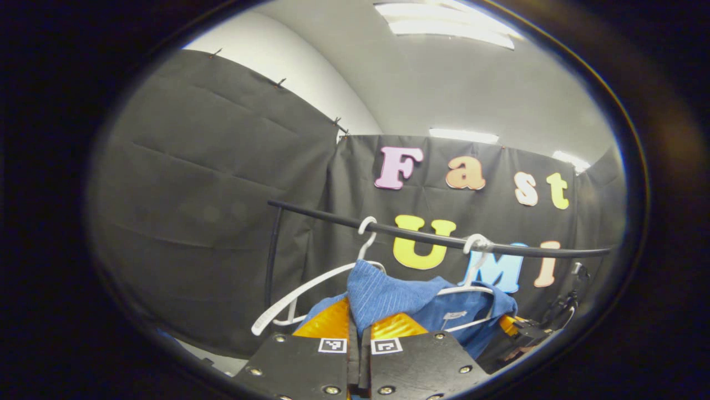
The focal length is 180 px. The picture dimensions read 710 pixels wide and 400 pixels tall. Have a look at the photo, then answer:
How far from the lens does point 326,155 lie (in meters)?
1.277

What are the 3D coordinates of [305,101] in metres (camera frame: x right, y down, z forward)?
(-0.385, -0.882, 1.130)

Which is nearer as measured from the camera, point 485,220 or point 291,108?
point 485,220

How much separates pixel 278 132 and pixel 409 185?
88.5cm

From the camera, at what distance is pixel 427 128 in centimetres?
261.7

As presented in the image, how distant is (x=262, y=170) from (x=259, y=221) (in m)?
0.312

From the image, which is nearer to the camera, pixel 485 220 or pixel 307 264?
pixel 485 220

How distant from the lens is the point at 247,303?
69.4cm

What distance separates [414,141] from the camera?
1.114m

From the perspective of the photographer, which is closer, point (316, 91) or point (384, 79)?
point (316, 91)

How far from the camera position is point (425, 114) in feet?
7.425

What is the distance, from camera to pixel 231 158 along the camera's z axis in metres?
0.698

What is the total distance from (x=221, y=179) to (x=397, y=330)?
904 millimetres

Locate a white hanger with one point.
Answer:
(470,287)

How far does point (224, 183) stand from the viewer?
672mm

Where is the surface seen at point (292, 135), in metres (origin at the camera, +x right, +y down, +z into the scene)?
(-0.414, -0.501, 1.039)

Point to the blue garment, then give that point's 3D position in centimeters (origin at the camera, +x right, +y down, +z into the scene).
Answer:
[388, 297], at (2.3, 7.6, 10.7)

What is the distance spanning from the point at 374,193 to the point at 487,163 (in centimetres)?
74.9

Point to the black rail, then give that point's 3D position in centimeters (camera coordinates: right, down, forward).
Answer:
(421,236), at (10.6, 6.2, 26.6)

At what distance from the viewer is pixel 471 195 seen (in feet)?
2.696
